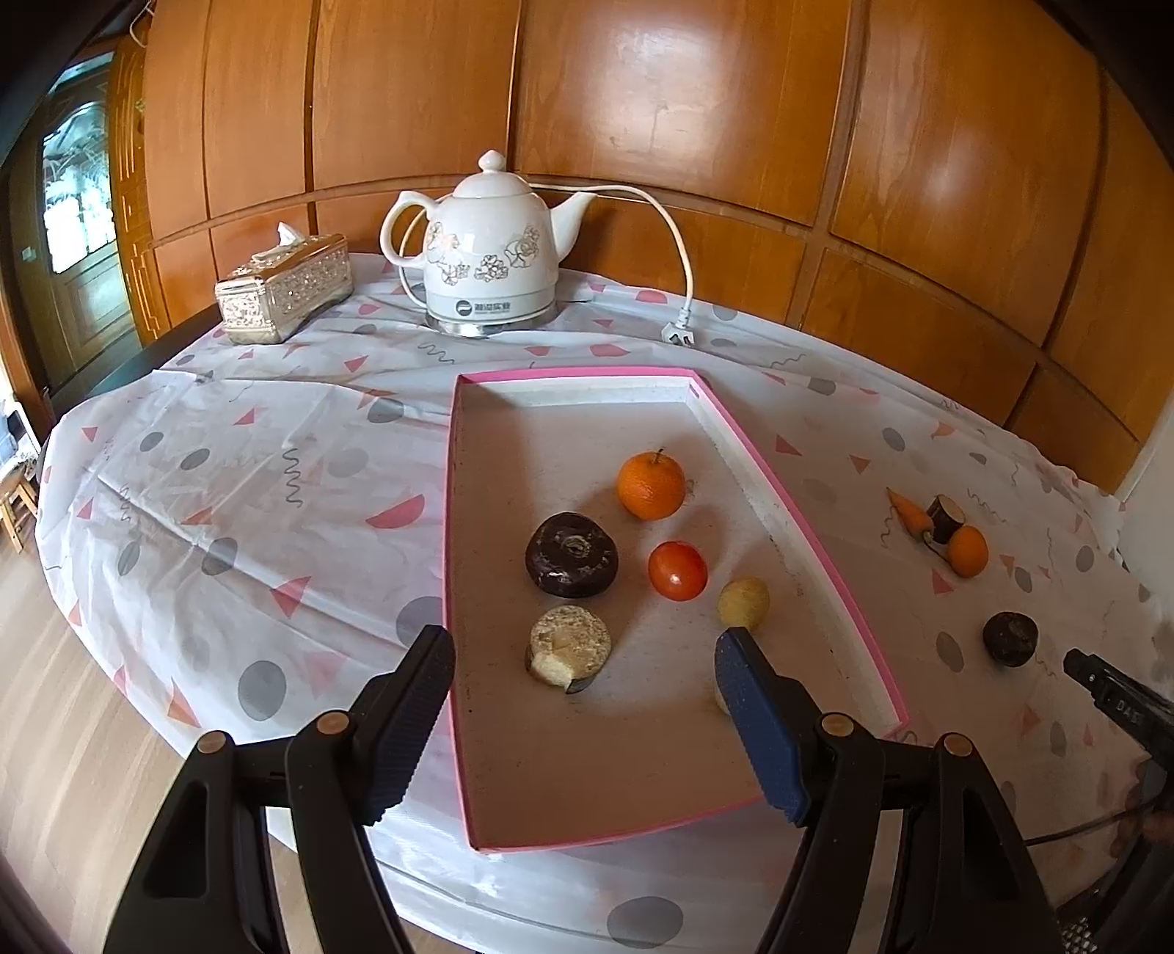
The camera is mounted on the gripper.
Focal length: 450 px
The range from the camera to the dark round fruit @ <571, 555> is 0.210 m.
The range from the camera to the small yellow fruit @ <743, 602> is 0.200 m.
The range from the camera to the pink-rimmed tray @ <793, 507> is 0.239 m.
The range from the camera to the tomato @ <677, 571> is 0.210 m.
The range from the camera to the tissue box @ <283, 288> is 0.403 m.
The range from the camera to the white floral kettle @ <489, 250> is 0.376 m.
